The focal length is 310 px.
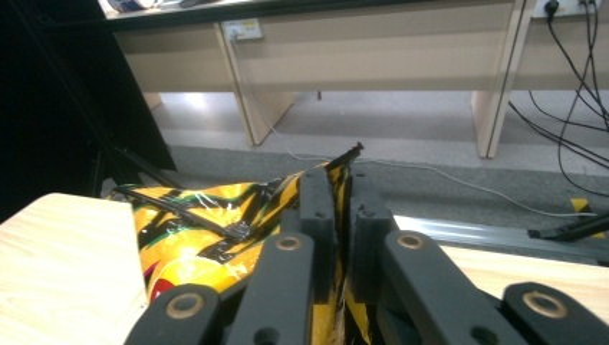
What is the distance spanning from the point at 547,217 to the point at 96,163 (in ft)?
5.901

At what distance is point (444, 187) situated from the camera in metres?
1.312

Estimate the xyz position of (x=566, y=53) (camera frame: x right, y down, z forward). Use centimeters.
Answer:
(89.0, -40.6, 105.3)

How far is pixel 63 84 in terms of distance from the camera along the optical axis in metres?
1.141

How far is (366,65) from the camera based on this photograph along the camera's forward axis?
1314 millimetres

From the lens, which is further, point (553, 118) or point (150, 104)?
point (150, 104)

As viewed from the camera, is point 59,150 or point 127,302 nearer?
point 127,302

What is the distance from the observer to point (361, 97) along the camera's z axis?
2.074m

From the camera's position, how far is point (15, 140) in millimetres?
1077

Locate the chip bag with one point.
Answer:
(194, 230)

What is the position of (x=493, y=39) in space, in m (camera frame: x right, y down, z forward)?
(0.680, -0.482, 1.117)

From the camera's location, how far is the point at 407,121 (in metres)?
1.759

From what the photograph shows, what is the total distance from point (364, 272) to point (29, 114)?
4.775 feet

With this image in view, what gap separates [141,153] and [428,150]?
1.342 metres

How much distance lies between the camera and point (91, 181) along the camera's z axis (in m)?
1.333

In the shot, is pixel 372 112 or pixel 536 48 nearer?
pixel 536 48

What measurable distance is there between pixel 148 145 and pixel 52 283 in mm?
1093

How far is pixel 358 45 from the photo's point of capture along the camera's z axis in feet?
4.177
